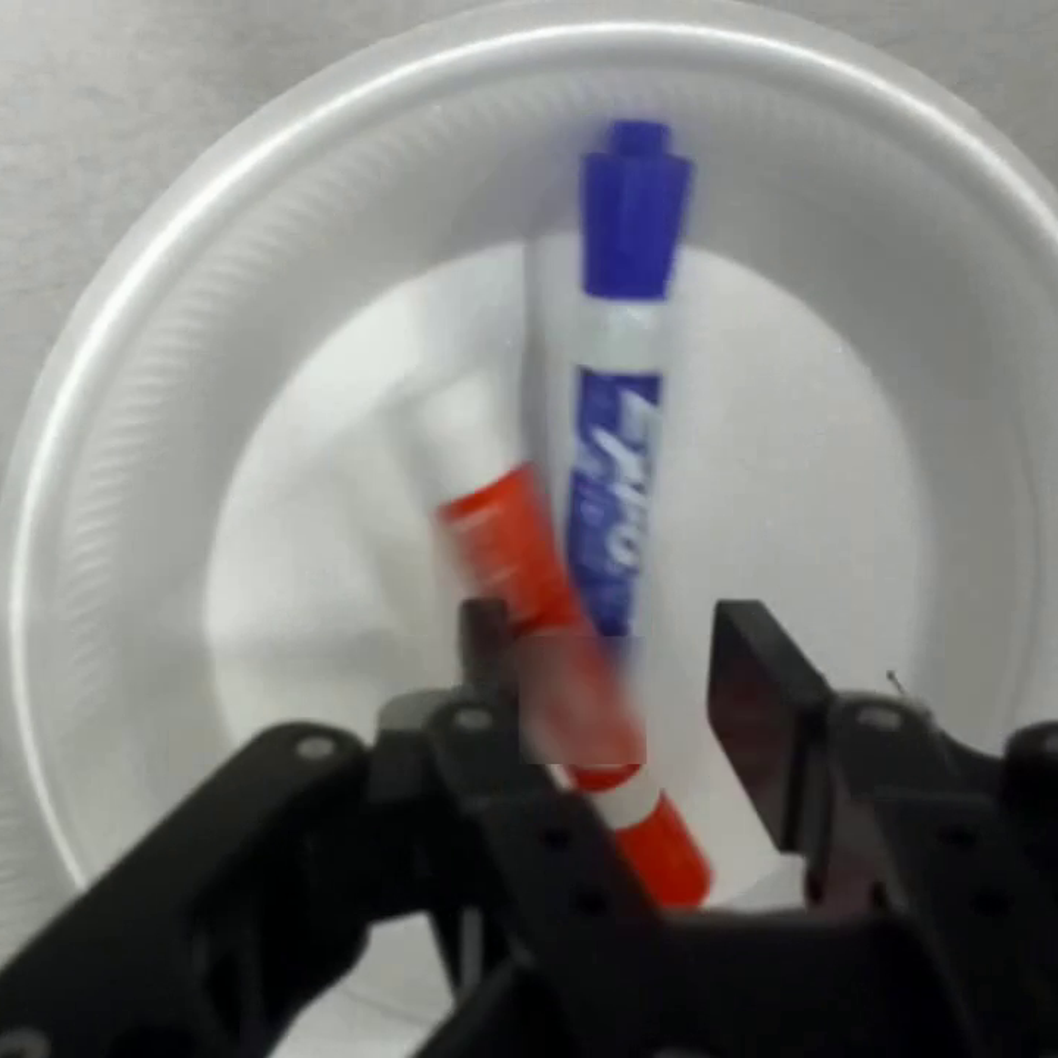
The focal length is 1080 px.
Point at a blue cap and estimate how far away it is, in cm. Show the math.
Position in the image: (635, 178)
Edge pixels: (581, 206), (682, 214)
Size in the image = √((682 - 581)² + (214 - 206)²) = 101 px
Real size ≈ 1.6 cm
Distance = focal length × real size / size in the image = 1080 × 1.6 / 101 = 17.1 cm
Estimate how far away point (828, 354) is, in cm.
21.7
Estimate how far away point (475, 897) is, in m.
0.105
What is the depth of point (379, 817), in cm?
11.8
